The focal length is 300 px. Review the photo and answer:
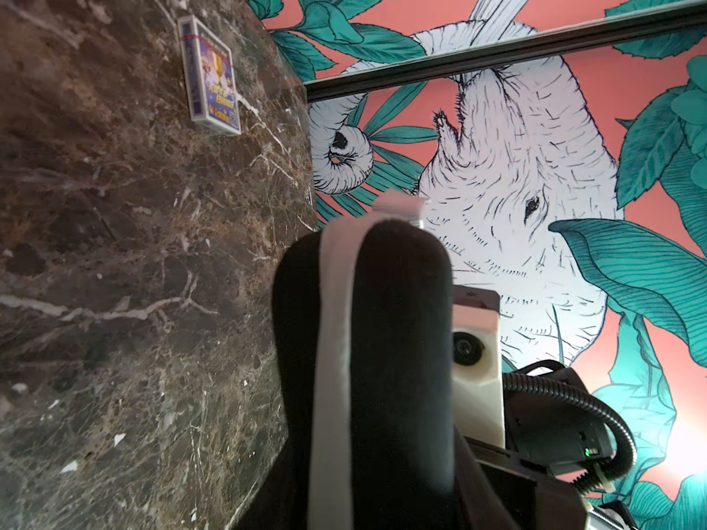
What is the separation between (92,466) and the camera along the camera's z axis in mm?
194

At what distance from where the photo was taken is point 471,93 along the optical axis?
670 mm

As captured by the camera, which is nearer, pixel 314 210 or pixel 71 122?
pixel 71 122

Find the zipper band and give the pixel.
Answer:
(330, 350)

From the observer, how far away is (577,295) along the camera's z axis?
2.070ft

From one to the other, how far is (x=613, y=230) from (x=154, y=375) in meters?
0.815

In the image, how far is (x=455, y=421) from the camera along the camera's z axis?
180mm

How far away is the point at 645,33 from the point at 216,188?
2.877ft

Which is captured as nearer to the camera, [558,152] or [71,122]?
[71,122]

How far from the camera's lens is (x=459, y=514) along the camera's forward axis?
0.206 ft

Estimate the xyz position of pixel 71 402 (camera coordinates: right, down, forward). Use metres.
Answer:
(-0.167, 0.076, 0.186)

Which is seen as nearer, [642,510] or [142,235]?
[142,235]

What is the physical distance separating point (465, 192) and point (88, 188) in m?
0.653

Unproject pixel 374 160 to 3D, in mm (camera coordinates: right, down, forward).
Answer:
(52, -239, 719)

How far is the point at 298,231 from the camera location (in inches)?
21.74

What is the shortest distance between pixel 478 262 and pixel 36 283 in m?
0.685

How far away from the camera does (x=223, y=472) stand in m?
0.308

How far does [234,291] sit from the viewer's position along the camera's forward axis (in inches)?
13.77
